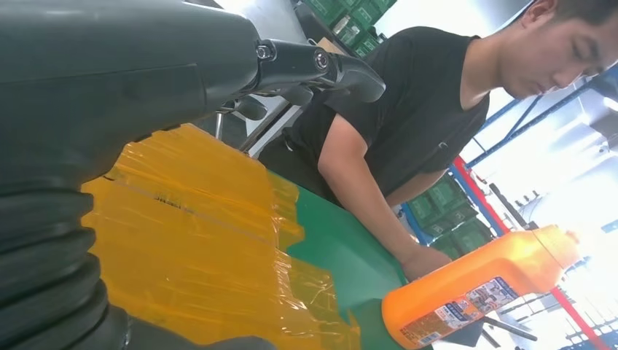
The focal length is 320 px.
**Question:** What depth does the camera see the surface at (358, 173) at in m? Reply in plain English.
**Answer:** That's 0.58 metres.

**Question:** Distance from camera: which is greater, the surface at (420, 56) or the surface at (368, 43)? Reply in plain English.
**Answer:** The surface at (368, 43) is farther.

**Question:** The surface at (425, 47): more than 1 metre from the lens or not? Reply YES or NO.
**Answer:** NO.

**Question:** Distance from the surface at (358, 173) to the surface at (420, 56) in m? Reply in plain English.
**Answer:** ~0.25 metres

